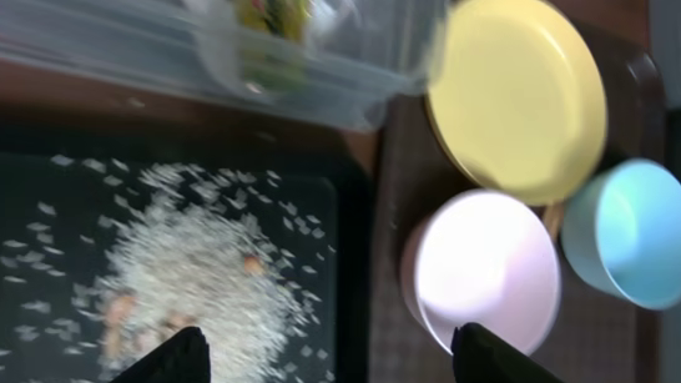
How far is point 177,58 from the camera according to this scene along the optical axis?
10.44 inches

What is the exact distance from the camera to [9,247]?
22.7 cm

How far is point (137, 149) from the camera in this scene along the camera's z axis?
24.5 cm

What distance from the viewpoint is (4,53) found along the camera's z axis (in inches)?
9.38

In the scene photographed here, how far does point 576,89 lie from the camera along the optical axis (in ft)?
1.25

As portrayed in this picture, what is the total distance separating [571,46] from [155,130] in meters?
0.36

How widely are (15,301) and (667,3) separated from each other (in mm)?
624

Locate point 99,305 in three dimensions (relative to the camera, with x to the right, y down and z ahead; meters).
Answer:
(-0.147, 0.069, 0.238)

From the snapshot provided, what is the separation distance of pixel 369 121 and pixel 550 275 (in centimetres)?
17.7

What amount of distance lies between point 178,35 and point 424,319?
0.22 m

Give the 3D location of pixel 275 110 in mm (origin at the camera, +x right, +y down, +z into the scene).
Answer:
(-47, -58, 290)

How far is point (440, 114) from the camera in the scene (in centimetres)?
33.7

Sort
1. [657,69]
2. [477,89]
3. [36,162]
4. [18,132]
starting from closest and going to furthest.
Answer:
1. [18,132]
2. [36,162]
3. [477,89]
4. [657,69]

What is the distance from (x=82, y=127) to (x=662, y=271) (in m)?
0.47

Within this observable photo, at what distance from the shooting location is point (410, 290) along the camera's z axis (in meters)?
0.29

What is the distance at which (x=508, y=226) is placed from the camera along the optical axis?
0.31m

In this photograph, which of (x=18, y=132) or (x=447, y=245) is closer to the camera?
(x=18, y=132)

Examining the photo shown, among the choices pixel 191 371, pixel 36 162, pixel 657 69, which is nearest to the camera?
pixel 191 371

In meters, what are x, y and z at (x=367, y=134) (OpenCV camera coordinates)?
(0.020, -0.044, 0.317)

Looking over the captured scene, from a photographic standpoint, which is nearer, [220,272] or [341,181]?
[220,272]

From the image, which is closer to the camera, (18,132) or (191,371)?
(191,371)

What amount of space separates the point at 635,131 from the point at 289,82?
1.199 ft

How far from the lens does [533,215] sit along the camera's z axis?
302 millimetres
